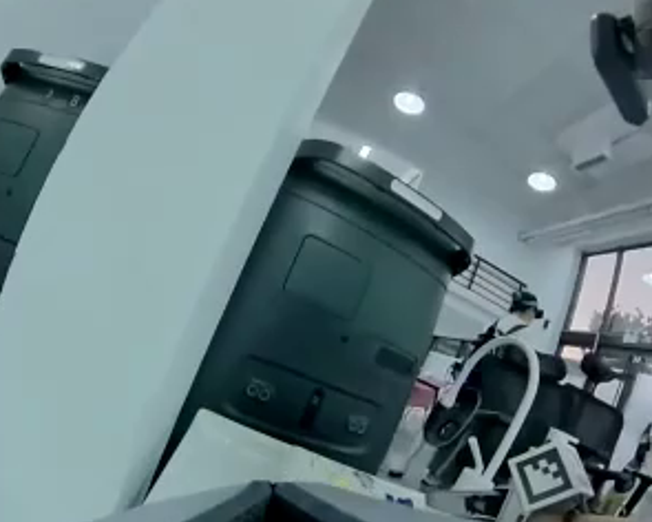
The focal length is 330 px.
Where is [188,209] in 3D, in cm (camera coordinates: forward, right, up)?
(30.7, -13.1, 5.3)

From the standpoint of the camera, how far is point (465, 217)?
7216 millimetres

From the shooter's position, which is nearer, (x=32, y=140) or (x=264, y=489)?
(x=264, y=489)

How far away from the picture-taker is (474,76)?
16.079 ft

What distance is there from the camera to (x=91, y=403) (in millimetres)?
261

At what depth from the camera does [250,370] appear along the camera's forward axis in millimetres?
582

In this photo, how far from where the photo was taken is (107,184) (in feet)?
0.97

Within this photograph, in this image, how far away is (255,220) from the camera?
451mm

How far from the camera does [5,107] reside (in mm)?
572

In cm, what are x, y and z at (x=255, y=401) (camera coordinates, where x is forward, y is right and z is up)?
(57.7, -12.9, -26.3)

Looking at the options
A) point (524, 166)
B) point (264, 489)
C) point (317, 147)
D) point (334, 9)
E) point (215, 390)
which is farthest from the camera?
point (524, 166)

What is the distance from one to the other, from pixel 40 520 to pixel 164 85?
1.712 ft

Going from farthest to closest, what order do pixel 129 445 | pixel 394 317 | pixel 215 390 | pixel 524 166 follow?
pixel 524 166
pixel 394 317
pixel 215 390
pixel 129 445

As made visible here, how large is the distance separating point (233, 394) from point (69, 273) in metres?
0.39

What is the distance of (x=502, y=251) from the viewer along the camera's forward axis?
732.8cm

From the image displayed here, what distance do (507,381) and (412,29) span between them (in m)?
4.96

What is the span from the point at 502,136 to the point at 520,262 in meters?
3.06

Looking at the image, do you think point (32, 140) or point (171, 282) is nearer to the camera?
point (171, 282)

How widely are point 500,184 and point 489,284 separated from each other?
2.14 meters

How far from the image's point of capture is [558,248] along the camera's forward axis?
7092mm

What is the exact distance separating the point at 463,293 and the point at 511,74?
4.32 m

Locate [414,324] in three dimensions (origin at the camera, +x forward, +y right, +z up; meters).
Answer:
(0.737, 0.200, -0.137)
